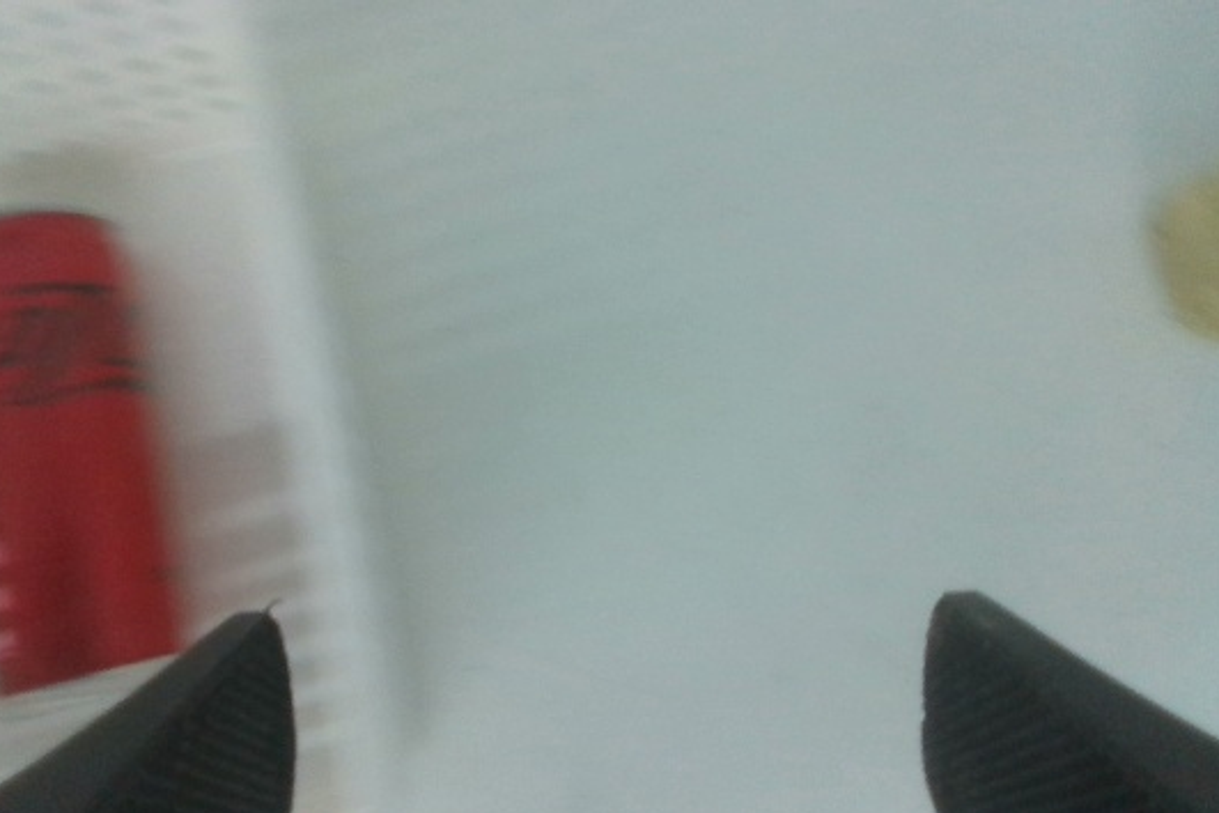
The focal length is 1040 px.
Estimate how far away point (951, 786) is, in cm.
11.2
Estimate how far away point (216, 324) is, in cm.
36.2
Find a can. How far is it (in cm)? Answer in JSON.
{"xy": [56, 448], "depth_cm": 31.1}
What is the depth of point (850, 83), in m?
0.388
